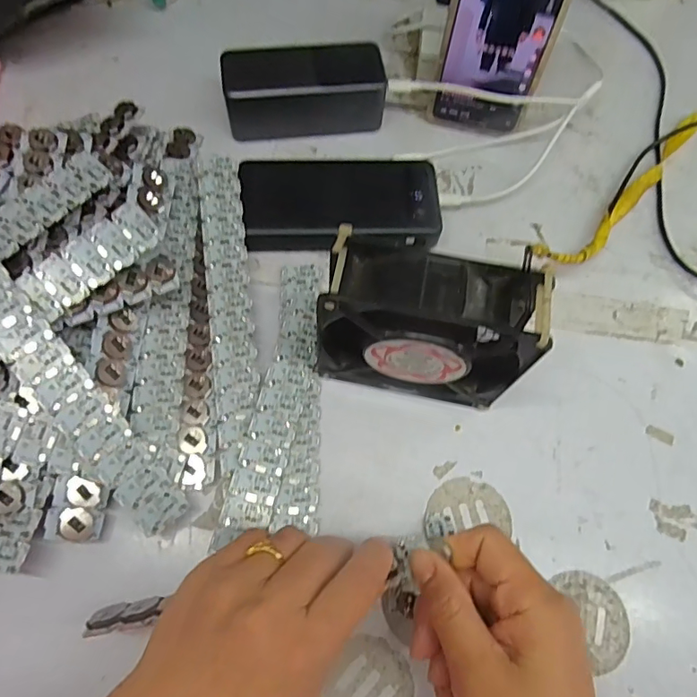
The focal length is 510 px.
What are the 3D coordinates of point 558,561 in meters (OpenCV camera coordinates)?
(0.133, 0.134, 0.321)

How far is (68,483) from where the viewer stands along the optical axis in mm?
296

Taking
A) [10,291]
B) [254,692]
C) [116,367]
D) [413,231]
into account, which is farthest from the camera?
[413,231]

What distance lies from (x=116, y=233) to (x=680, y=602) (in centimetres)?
41.5

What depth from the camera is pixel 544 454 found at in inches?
13.64

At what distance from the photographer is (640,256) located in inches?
16.30

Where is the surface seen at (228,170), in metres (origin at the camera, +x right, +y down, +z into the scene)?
(-0.091, -0.134, 0.384)

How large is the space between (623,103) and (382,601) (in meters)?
0.482

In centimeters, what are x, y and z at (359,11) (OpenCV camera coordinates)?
(1.1, -34.6, 52.2)

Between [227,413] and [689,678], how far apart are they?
0.319 m

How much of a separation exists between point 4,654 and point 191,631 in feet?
0.497

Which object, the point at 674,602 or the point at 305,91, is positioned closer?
the point at 674,602

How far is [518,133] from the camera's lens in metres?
0.451

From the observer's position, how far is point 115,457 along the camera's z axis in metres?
0.296

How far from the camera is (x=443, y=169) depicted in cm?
43.8

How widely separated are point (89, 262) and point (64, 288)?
21 millimetres

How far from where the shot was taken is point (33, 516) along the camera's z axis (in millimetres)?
289

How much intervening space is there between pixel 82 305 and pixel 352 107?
268 mm

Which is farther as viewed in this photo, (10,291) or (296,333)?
(296,333)

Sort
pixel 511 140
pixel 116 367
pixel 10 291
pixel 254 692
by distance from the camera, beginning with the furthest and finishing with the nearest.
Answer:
pixel 511 140, pixel 116 367, pixel 10 291, pixel 254 692

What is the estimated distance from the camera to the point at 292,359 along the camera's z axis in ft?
1.145

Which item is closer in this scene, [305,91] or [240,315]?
[240,315]

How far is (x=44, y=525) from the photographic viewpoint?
11.39 inches
